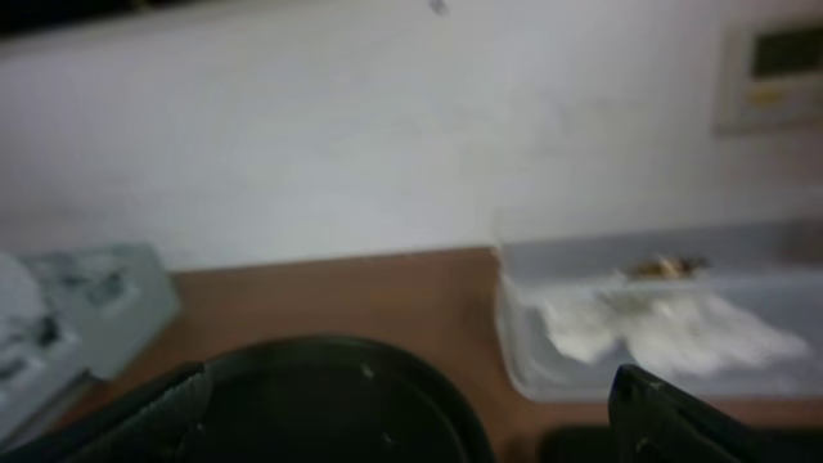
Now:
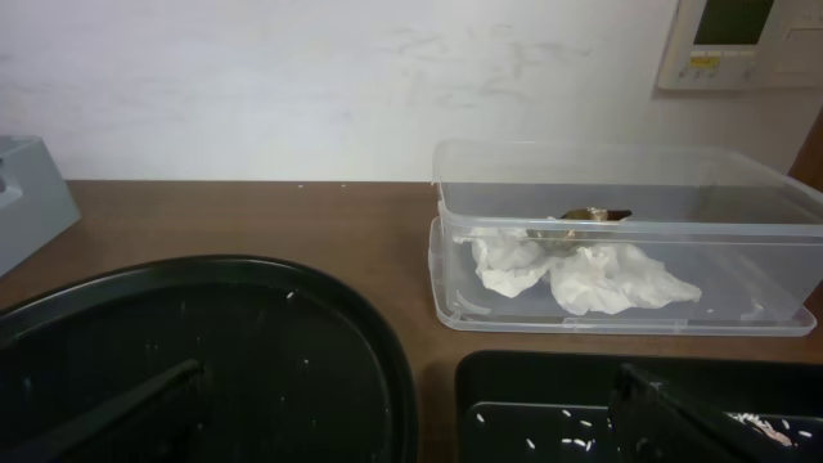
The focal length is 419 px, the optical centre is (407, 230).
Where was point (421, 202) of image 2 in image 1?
[482, 267]
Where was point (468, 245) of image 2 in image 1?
[537, 310]
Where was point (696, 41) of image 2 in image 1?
[753, 78]
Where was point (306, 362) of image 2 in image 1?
[389, 440]
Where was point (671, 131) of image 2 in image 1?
[741, 167]
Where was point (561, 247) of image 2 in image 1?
[634, 304]
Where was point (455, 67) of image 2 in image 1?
[503, 135]
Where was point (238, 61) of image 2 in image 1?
[306, 156]
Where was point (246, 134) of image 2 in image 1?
[316, 218]
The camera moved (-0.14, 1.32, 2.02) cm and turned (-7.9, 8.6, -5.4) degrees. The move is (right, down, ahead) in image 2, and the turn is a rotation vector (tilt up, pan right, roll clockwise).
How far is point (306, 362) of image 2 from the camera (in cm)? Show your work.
Same point in image 1: (389, 440)
Lens distortion: small
With the camera's turn undone = (389, 440) rotated by (7.9, -8.6, 5.4) degrees = (311, 370)
Parallax in y = 370 - 362 = 8 px, too small to triangulate
Depth by eye: about 31.8 cm
